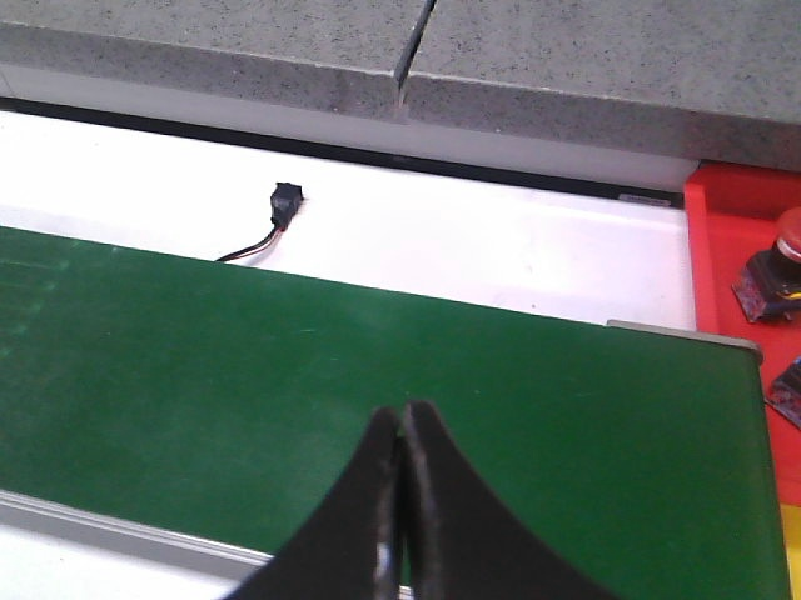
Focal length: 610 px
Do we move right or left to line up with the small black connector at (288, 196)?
Left
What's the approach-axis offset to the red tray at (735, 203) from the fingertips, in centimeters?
~35 centimeters
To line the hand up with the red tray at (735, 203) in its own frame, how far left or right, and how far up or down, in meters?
Right 0.24 meters / down 0.03 meters
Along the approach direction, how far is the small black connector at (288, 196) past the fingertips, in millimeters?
~368 millimeters
